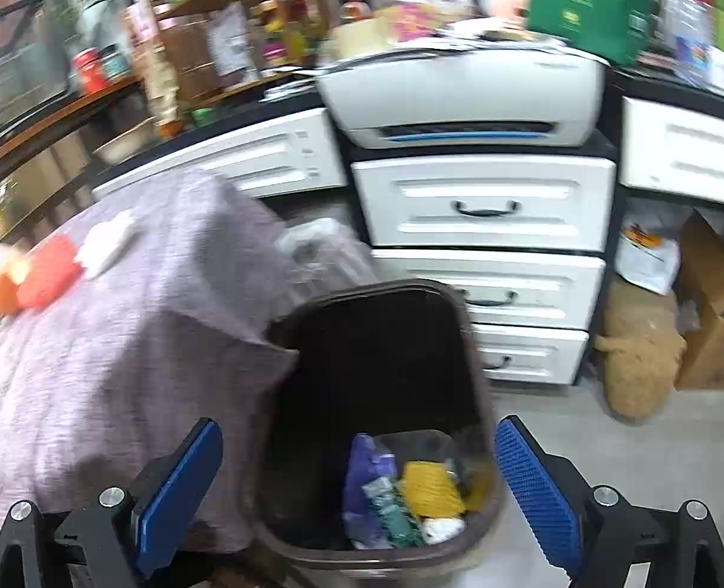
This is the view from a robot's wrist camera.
far object the spot at 324,452 vs the spot at 323,215: spot at 323,215
the spot at 337,69 to the spot at 323,215 dist (centimetres): 31.4
the spot at 611,362 depth (from camera) (centimetres): 67.0
true distance the spot at 324,452 to the spot at 130,479 (centimetres): 33.6
line length the spot at 611,362 to the spot at 112,205 (centimetres): 102.9
